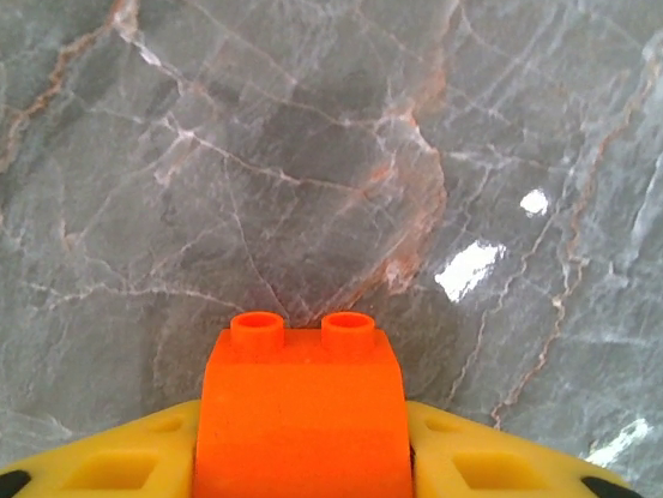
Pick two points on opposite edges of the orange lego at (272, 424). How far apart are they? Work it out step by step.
Real size ≈ 3.1 cm
Endpoints: (199, 424), (407, 424)
Size in the image = 407 − 199 = 208 px
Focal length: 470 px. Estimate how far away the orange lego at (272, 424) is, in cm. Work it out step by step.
Distance = focal length × real size / size in the image = 470 × 3.1 / 208 = 7.0 cm
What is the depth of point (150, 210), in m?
0.087
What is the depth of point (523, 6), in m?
0.079
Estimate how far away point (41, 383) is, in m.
0.094
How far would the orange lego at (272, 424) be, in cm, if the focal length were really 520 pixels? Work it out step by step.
Distance = focal length × real size / size in the image = 520 × 3.1 / 208 = 7.8 cm
